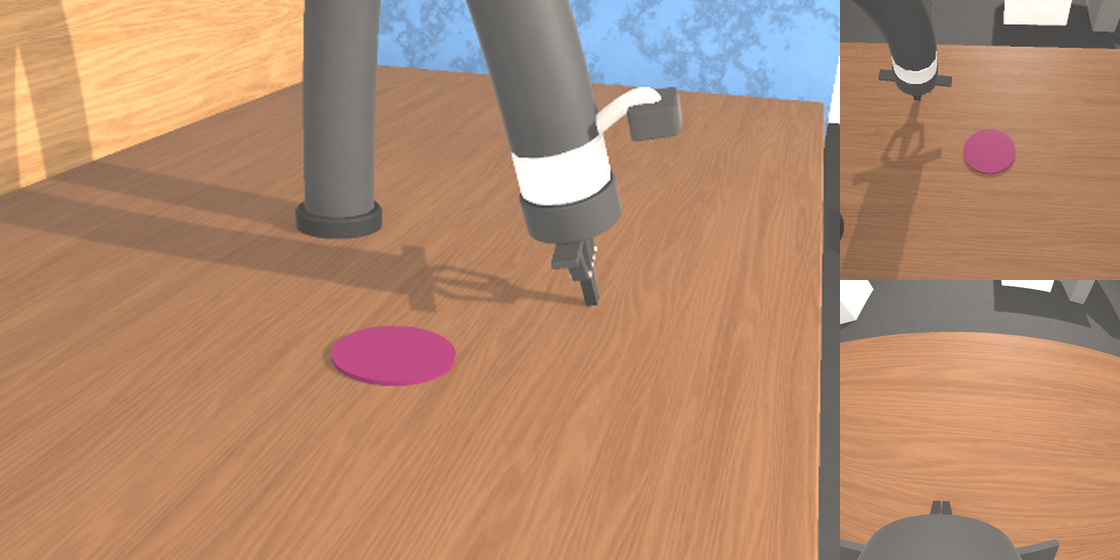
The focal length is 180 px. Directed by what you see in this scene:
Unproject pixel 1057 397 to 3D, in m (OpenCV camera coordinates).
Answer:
(0.080, -0.022, 0.173)

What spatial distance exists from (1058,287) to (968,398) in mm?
1716

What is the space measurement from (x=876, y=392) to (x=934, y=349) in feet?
0.260

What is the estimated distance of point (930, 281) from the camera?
3.994ft

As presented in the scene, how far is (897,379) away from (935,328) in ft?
3.547

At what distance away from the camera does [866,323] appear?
1.110 meters

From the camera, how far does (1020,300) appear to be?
3.765 ft

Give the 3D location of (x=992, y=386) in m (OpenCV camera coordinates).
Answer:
(0.013, -0.032, 0.174)

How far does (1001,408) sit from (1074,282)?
1550mm

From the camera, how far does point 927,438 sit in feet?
0.530

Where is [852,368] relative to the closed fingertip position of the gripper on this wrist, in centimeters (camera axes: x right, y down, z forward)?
(-12.5, -14.3, 3.6)

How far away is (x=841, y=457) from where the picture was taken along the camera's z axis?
0.505 ft

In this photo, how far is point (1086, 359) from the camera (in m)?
0.185

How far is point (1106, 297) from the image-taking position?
1232mm

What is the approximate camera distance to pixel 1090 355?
18.6 centimetres

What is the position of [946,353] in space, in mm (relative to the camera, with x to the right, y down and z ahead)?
(-34, -71, 183)

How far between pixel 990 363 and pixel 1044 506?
149 mm

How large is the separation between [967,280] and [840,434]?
1586mm

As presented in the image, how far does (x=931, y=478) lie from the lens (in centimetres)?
15.3
